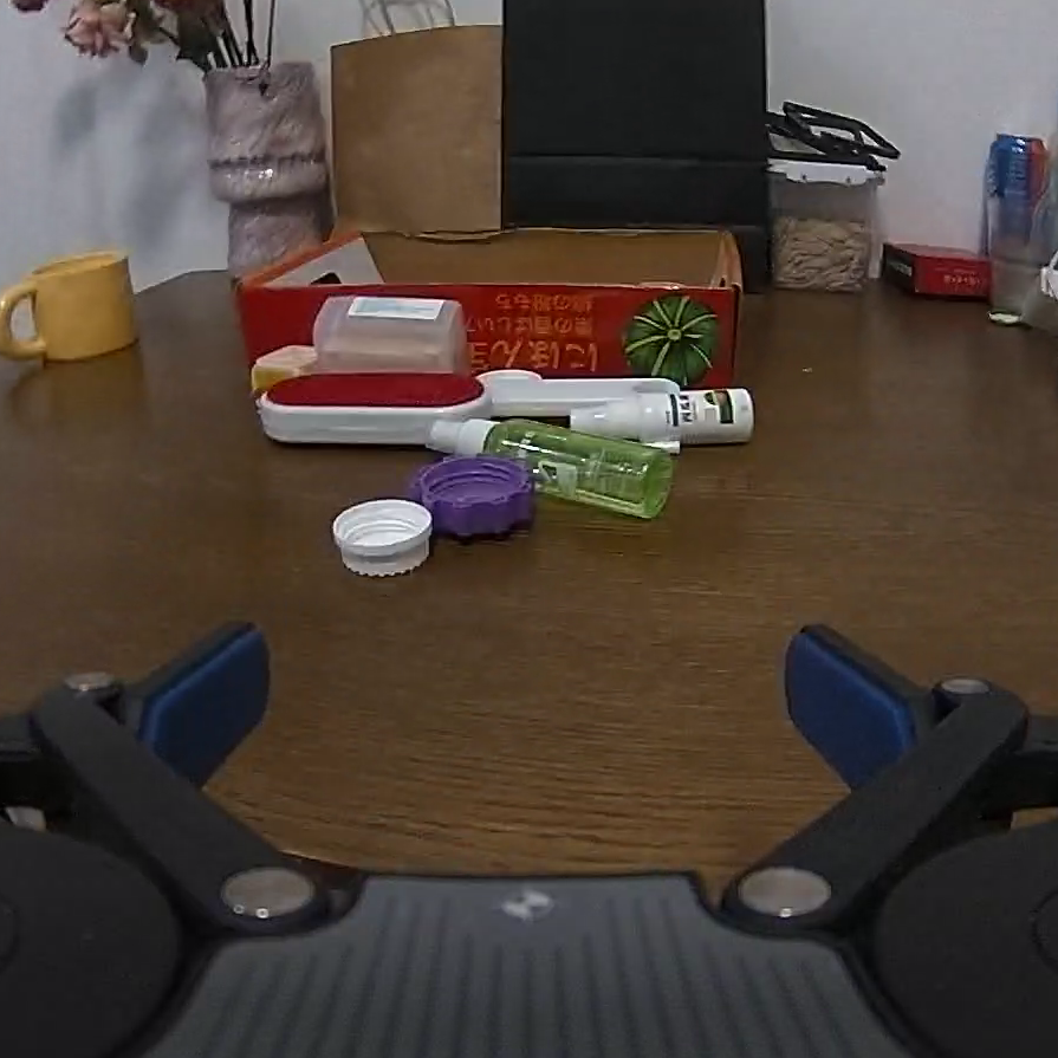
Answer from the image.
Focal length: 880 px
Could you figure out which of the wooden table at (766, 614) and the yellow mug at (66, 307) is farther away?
yellow mug
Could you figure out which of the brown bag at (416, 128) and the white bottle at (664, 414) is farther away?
brown bag
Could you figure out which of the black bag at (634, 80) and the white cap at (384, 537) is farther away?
black bag
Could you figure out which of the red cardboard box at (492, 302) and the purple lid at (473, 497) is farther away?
red cardboard box
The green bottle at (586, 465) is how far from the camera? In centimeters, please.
39
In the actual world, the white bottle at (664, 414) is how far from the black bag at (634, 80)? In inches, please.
18
